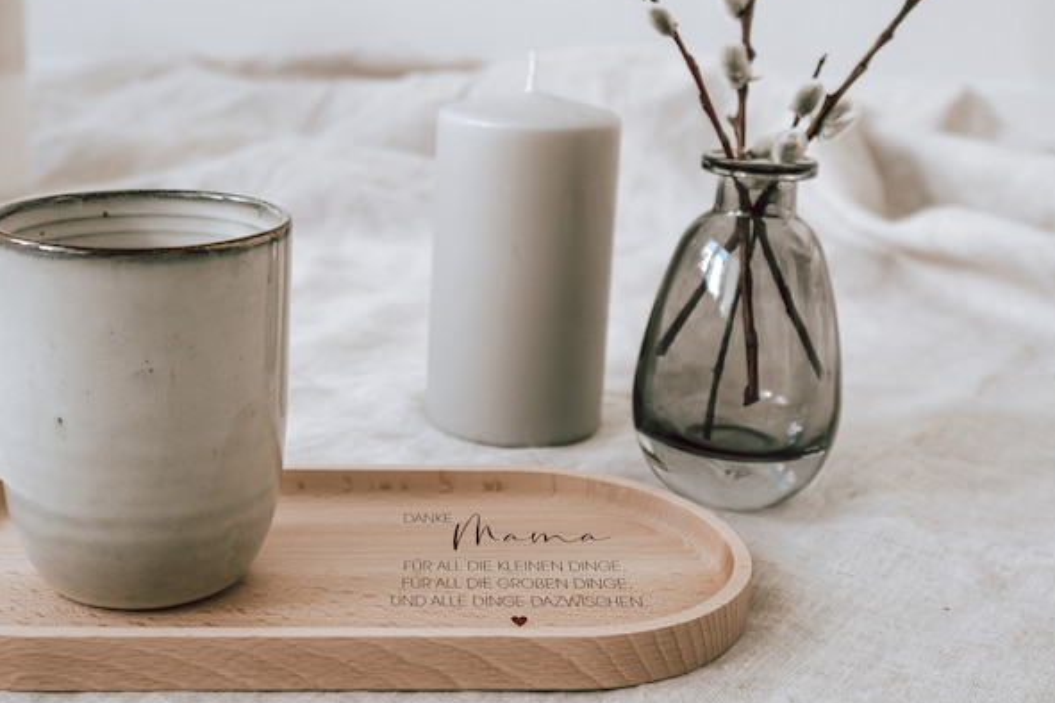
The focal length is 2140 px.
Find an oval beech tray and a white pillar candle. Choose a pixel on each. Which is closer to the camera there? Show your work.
Oval beech tray: pixel (341, 596), depth ≈ 59.8 cm
White pillar candle: pixel (520, 270), depth ≈ 73.4 cm
Comparison: 59.8 < 73.4
Closer to the camera: oval beech tray
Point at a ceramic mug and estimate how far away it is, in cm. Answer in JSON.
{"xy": [140, 388], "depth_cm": 54.9}
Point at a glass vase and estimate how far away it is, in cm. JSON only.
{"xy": [743, 347], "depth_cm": 67.0}
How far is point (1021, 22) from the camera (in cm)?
134.3
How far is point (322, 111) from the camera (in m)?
1.20
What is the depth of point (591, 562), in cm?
62.7
